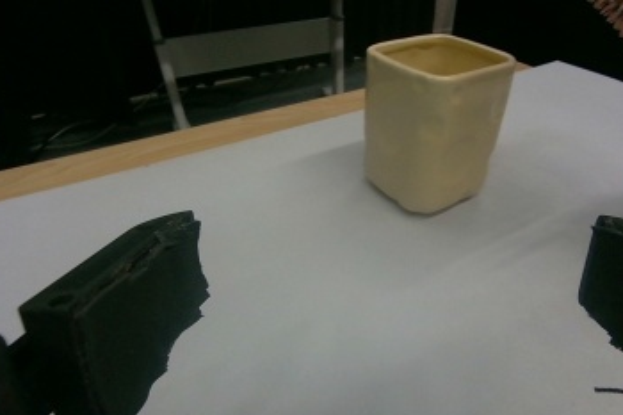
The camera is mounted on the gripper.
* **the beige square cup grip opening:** 10 centimeters.
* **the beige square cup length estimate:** 14 centimeters.
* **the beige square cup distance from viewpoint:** 26 centimeters.
